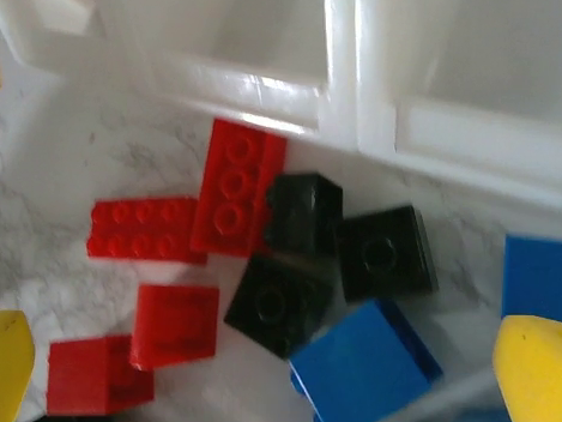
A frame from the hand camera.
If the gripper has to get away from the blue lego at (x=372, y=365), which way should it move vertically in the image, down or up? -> up
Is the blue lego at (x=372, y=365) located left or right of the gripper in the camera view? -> right
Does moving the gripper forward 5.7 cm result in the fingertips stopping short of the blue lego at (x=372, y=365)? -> no
